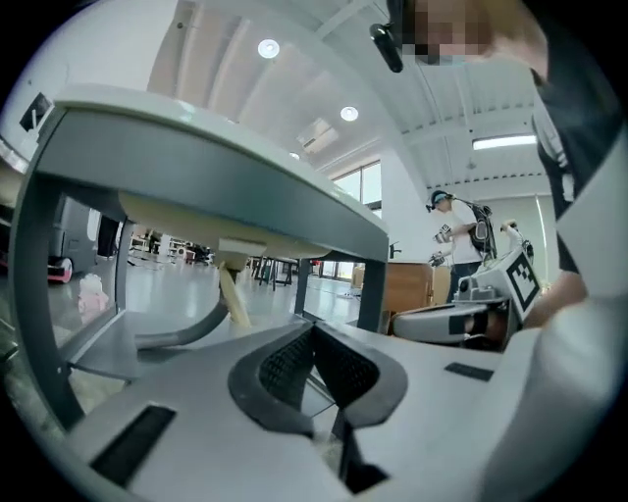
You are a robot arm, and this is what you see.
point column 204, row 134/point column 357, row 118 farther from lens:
point column 357, row 118
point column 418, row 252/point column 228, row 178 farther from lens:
point column 418, row 252
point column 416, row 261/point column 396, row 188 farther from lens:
point column 396, row 188
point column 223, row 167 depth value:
13.1 centimeters
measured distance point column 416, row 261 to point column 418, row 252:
293.8 centimeters
